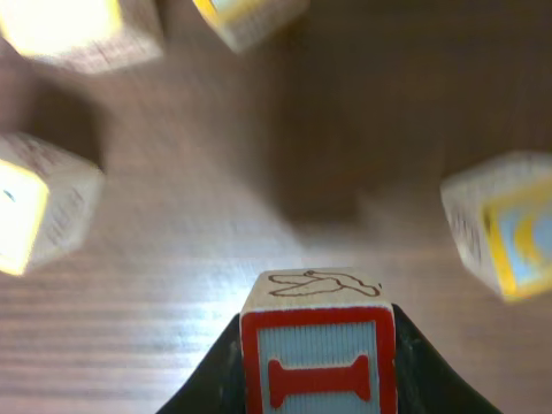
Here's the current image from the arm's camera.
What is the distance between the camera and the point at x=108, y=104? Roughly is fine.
0.13 metres.
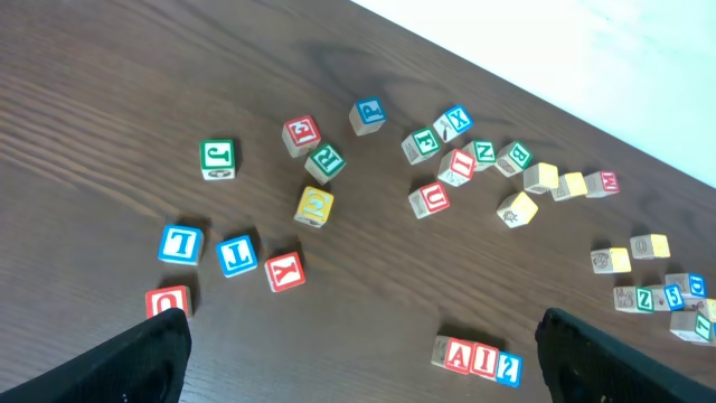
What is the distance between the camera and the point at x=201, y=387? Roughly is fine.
0.32 metres.
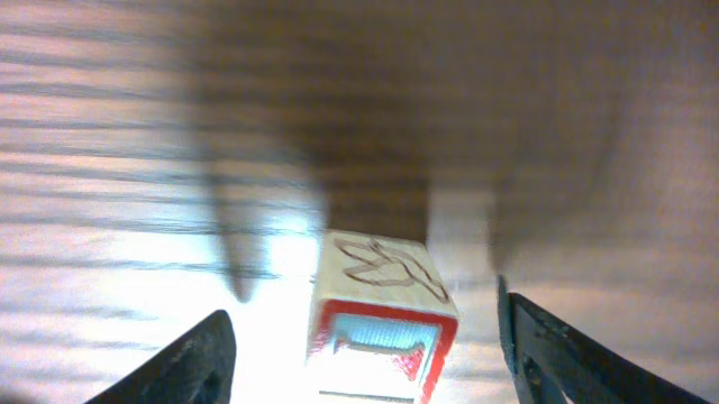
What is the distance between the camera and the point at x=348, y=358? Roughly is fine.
0.08 metres.
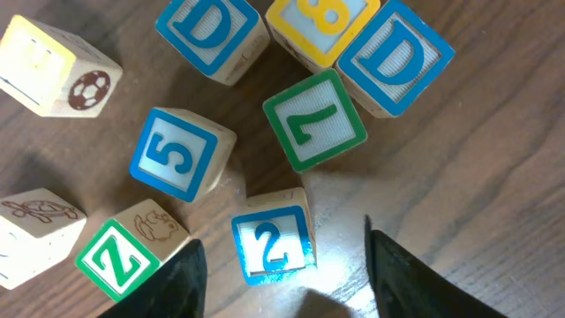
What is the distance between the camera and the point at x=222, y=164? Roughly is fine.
0.14 metres.
